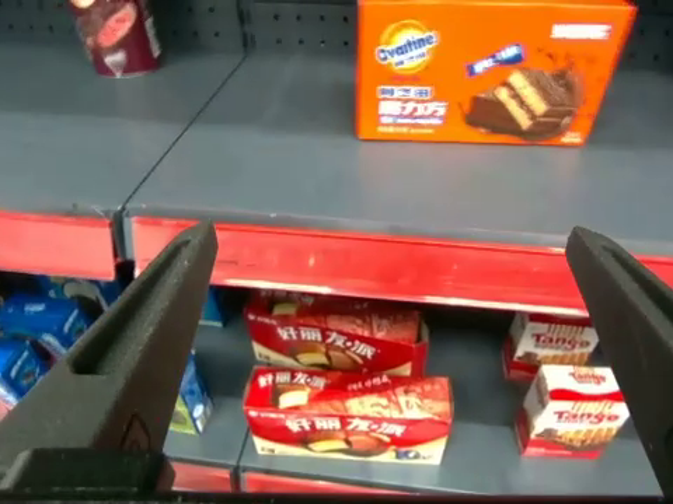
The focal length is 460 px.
1. Along the viewing direction, how far away is the orange box at (495,70)?
(A) 0.151 m
(B) 0.317 m
B
2. Which is the more faraway one, the spot at (293,165) or the spot at (103,389)?
(A) the spot at (103,389)
(B) the spot at (293,165)
B
3. How far is the spot at (293,217) from where the picture was taken?
(A) 0.490 m
(B) 0.302 m
B
4. Give the 3D distance separating the orange box at (495,70) and the spot at (293,165).
(A) 0.065 m
(B) 0.102 m
(C) 0.252 m
(D) 0.160 m
D
